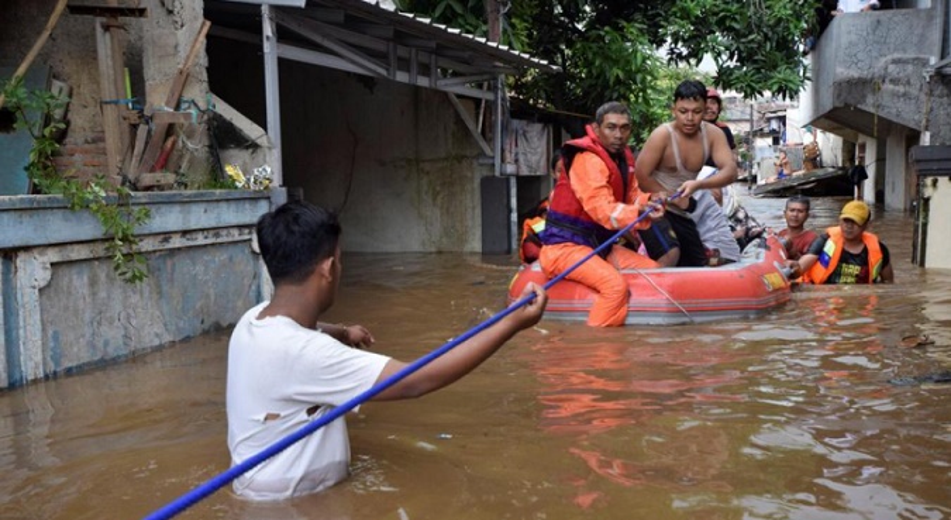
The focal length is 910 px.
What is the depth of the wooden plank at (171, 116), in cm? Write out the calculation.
Opposite edges: (152, 115), (194, 118)
Actual size ~ 29.7 cm
Size in pixels = sqrt((194 - 152)**2 + (118 - 115)**2) = 42 px
Depth = focal length * actual size / size in pixels = 910 * 29.7 / 42 = 643.5 cm
